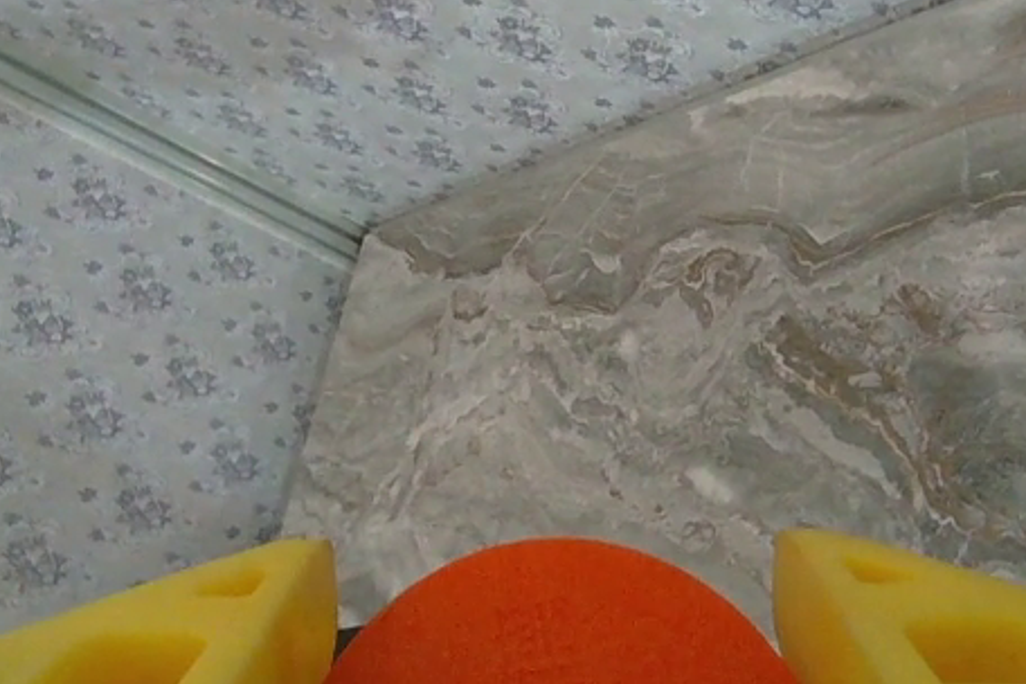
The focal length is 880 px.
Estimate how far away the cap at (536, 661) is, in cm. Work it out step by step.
Actual size ≈ 4.1 cm
Edges: (338, 661), (781, 661)
Size in pixels = 781 − 338 = 443 px
Depth = focal length × actual size / size in pixels = 880 × 4.1 / 443 = 8.1 cm
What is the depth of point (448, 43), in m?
0.618
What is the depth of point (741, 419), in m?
0.459
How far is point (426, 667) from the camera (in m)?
0.080
